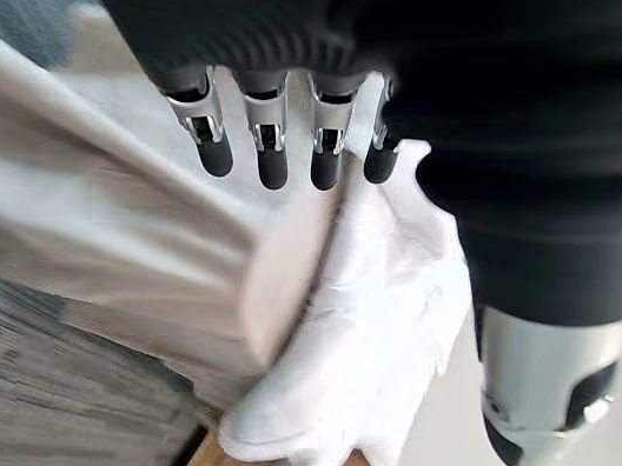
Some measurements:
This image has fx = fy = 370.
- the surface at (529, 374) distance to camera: 7 centimetres
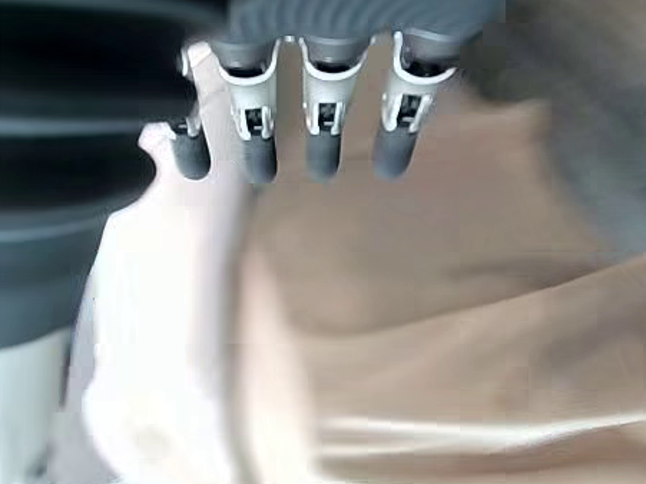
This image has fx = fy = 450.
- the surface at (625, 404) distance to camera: 35 centimetres
